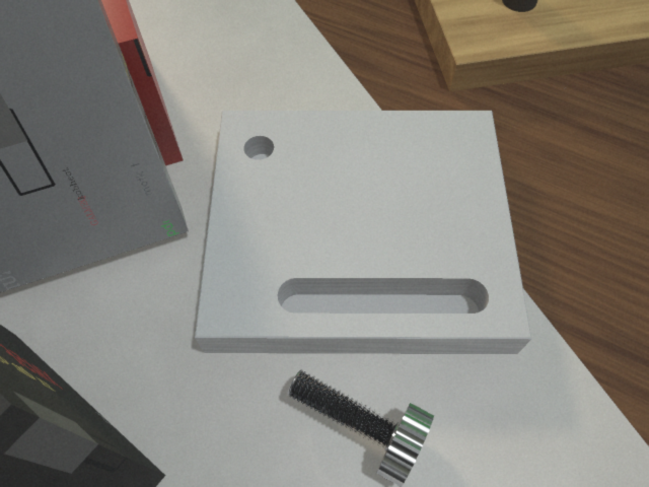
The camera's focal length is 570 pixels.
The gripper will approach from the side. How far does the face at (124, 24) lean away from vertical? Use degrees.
90
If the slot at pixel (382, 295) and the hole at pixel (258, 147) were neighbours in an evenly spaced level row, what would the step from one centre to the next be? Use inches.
3.7
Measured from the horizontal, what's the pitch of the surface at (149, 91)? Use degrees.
90
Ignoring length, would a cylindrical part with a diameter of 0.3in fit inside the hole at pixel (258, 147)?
Yep
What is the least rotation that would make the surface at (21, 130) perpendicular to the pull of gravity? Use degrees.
71
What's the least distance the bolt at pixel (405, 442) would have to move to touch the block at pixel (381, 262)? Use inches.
0.4
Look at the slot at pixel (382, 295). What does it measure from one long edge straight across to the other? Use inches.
0.6
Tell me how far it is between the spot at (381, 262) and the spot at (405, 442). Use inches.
3.0
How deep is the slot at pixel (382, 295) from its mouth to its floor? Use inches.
0.7
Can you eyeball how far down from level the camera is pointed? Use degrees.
62
